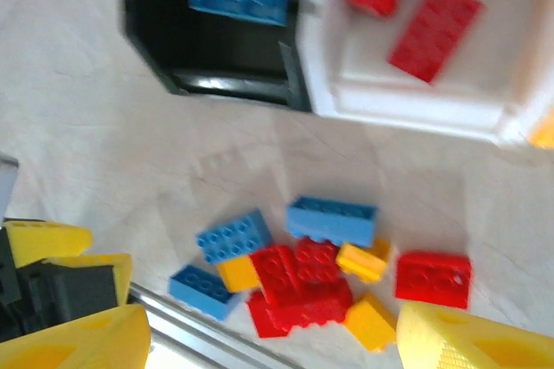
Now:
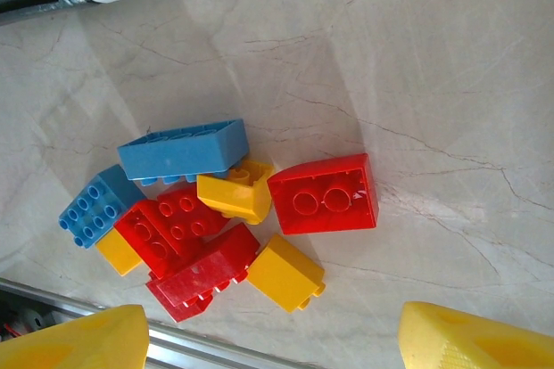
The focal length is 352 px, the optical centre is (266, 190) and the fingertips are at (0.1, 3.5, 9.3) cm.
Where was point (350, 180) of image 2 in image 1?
[453, 272]
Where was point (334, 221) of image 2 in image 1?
[436, 297]
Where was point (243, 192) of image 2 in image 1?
[378, 263]
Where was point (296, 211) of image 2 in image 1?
[409, 283]
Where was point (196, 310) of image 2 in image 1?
[282, 333]
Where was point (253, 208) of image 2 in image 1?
[379, 274]
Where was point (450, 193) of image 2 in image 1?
[519, 297]
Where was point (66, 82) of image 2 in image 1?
[239, 140]
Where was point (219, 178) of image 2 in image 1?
[361, 249]
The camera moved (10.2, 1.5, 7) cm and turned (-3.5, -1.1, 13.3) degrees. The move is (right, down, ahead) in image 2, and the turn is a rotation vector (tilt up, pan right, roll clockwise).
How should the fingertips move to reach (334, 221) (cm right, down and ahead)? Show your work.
Same point in image 1: (436, 297)
Lens distortion: small
With the camera's turn undone = (436, 297) rotated by (3.5, 1.1, -13.3) degrees = (460, 233)
Shift in x = 460 - 334 = 126 px
Pixels from centre = 460 - 266 = 194 px
Depth = (focal length * move right - pixels from centre * move ahead) / shift = (352 * 10.2 - 194 * 7) / 126 = (3590.4 - 1358) / 126 = 2232.4 / 126 = 17.7 cm
Right of the camera = (x - centre x) * depth / focal length = (334 - 266) * 17.7 / 352 = 3.4 cm
Down from the camera = (y - centre y) * depth / focal length = (221 - 190) * 17.7 / 352 = 1.6 cm
From the fingertips = (right, down, depth) - fingertips = (3.4, 1.6, 17.7) - (0.1, 3.5, 9.3) = (3.3, -1.9, 8.4) cm
Between the fingers? no
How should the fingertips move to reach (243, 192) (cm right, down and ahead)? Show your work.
Same point in image 1: (378, 263)
Lens distortion: small
With the camera's turn undone = (378, 263) rotated by (3.5, 1.1, -13.3) degrees = (396, 213)
Shift in x = 396 - 243 = 153 px
Pixels from centre = 396 - 266 = 130 px
Depth = (focal length * move right - pixels from centre * move ahead) / shift = (352 * 10.2 - 130 * 7) / 153 = (3590.4 - 910) / 153 = 2680.4 / 153 = 17.5 cm
Right of the camera = (x - centre x) * depth / focal length = (243 - 266) * 17.5 / 352 = -1.1 cm
Down from the camera = (y - centre y) * depth / focal length = (192 - 190) * 17.5 / 352 = 0.1 cm
From the fingertips = (right, down, depth) - fingertips = (-1.1, 0.1, 17.5) - (0.1, 3.5, 9.3) = (-1.2, -3.4, 8.2) cm
Between the fingers? no
